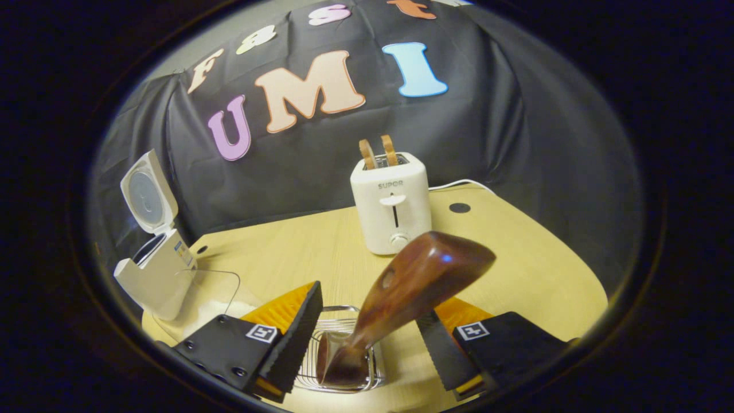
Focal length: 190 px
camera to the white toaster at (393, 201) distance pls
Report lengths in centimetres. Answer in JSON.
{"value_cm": 27.8}
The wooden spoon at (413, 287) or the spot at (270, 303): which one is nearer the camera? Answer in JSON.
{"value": "wooden spoon at (413, 287)"}
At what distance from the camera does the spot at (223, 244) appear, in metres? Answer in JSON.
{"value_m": 0.521}
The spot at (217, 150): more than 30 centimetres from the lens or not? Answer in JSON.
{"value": true}
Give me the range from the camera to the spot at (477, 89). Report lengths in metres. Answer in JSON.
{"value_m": 0.449}
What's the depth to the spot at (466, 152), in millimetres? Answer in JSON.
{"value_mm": 575}
